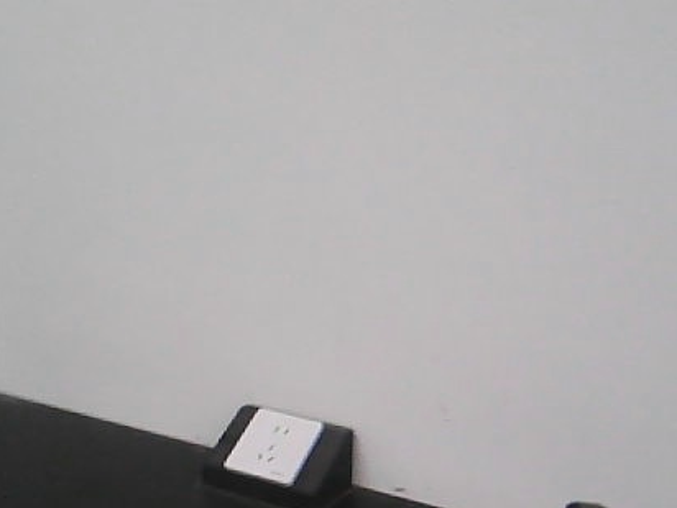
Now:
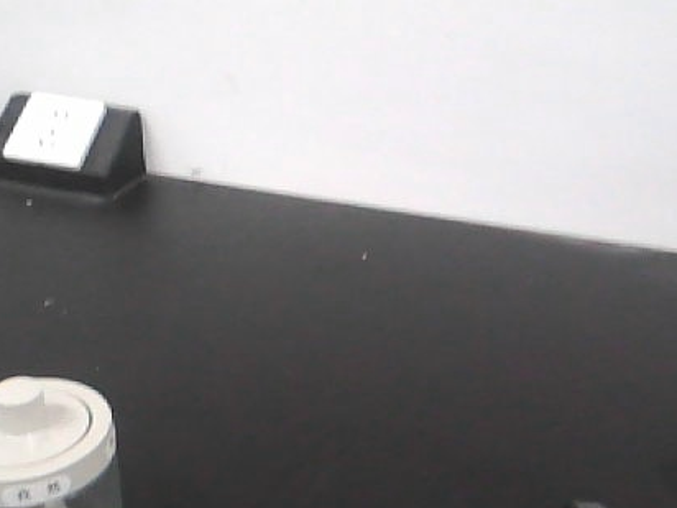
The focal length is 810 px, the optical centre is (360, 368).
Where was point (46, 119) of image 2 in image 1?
[268, 434]
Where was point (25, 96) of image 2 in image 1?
[253, 408]
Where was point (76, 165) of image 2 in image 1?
[289, 480]
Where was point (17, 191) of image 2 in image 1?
[232, 503]
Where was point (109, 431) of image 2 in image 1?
out of view
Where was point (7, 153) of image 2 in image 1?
[228, 465]
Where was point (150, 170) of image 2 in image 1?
[356, 484]
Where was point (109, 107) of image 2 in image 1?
[326, 426]
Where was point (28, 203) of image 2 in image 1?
out of view
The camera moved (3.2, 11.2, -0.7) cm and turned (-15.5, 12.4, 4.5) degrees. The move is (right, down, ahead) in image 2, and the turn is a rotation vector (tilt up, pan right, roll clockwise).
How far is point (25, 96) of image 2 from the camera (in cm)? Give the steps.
In image 1: (253, 408)
Lens distortion: small
With the camera's turn undone = (253, 408) rotated by (15.5, -12.4, -4.5) degrees = (55, 198)
Parallax in y = 198 - 96 = 102 px
Pixels from centre = 198 - 368 = -170 px
Depth = (focal length · move down - pixels from centre · move ahead) / parallax = (810 · 11.2 - (-170) · (-0.7)) / 102 = (9072 - 119) / 102 = 8953 / 102 = 87.8 cm
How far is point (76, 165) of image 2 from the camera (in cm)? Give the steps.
In image 1: (289, 480)
Lens distortion: small
With the camera's turn undone = (289, 480) rotated by (15.5, -12.4, -4.5) degrees = (106, 272)
Parallax in y = 272 - 165 = 107 px
Pixels from centre = 272 - 368 = -96 px
Depth = (focal length · move down - pixels from centre · move ahead) / parallax = (810 · 11.2 - (-96) · (-0.7)) / 107 = (9072 - 67.2) / 107 = 9004.8 / 107 = 84.2 cm
